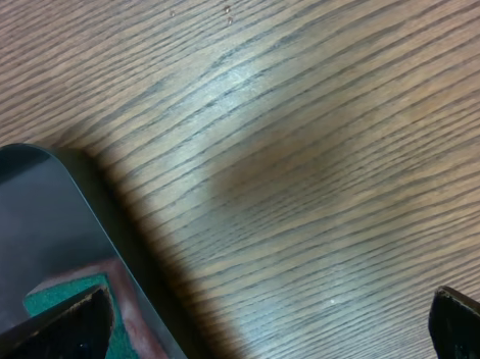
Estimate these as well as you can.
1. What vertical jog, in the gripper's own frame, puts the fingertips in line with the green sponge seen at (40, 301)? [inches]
down: 3.2 in
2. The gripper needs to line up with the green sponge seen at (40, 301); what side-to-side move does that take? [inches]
left: 5.7 in
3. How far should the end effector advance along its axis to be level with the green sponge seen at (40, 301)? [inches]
3.3 in
